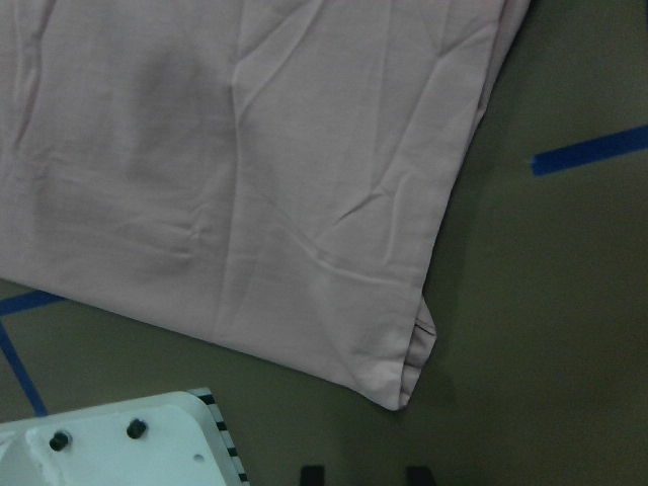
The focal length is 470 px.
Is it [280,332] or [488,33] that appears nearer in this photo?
[488,33]

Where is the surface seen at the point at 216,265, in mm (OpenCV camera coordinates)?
(-62, 14, 264)

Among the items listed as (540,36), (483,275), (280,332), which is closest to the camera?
(540,36)

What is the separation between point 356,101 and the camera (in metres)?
0.226

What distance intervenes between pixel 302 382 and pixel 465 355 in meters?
0.094

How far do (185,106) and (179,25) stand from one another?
0.127 ft

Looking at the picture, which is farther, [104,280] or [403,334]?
[104,280]

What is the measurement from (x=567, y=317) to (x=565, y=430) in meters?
0.067

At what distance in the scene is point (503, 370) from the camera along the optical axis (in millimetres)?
249

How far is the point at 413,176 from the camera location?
23.0cm

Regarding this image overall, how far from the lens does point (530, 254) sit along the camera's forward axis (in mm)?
231

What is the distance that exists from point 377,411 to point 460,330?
0.229 feet

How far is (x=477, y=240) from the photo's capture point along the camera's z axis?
0.234 metres

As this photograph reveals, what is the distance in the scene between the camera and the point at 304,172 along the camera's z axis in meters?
0.241

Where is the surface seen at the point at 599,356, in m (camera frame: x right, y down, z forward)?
(0.140, 0.059, 0.238)

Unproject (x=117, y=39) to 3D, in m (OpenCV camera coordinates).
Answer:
(-0.107, -0.104, 0.240)

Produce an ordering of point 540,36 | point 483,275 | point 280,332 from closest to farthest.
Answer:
point 540,36 < point 483,275 < point 280,332

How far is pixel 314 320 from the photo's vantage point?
0.856 feet

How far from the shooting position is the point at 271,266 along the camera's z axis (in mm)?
257

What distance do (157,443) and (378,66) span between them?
26.8 centimetres

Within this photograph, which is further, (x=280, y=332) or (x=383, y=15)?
(x=280, y=332)

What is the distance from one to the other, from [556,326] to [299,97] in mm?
173

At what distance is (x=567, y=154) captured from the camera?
21.5 cm
